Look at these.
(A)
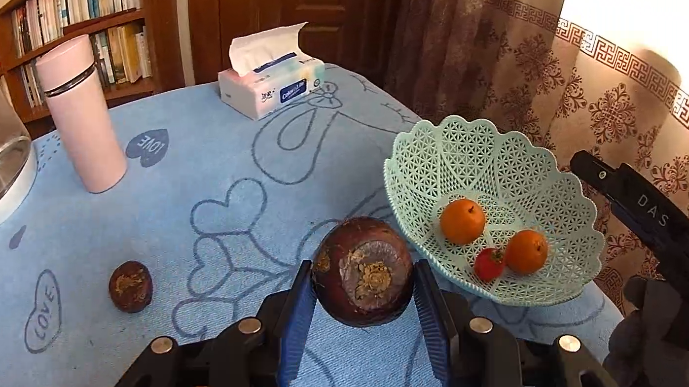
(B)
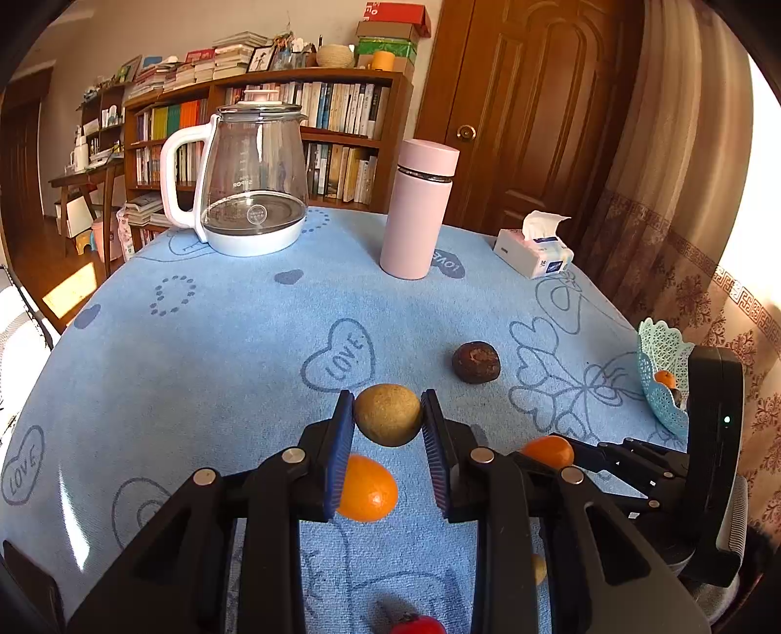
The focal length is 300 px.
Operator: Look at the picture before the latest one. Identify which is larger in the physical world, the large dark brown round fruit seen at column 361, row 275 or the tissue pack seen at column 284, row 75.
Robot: tissue pack
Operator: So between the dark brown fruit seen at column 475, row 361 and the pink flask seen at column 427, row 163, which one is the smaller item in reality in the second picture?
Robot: dark brown fruit
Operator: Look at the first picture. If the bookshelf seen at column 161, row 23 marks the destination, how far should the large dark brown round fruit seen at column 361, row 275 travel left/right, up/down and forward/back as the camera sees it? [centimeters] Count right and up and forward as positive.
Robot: (-67.0, +57.7, +61.6)
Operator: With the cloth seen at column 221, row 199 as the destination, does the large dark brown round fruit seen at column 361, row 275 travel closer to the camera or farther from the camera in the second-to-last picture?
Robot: farther
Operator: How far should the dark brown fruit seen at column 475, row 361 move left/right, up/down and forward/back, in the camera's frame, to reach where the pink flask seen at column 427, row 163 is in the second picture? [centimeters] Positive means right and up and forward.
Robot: (-3.4, +19.3, +3.1)
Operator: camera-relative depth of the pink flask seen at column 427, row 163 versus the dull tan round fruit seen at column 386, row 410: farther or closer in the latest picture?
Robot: farther
